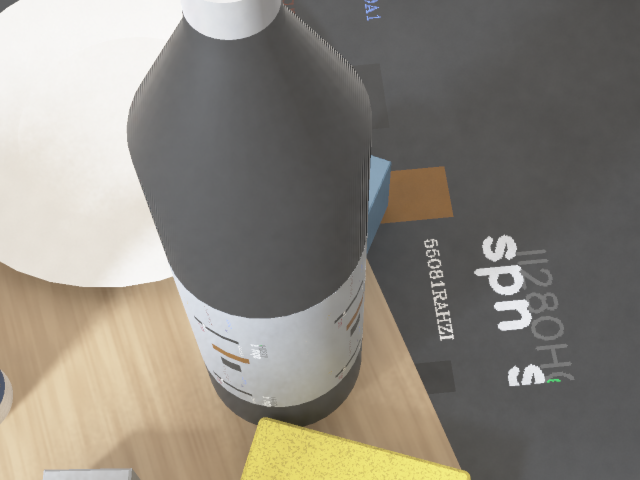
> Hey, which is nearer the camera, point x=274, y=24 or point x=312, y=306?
point x=274, y=24
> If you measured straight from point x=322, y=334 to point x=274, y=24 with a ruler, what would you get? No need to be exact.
18 cm
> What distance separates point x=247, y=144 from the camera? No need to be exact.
31 cm
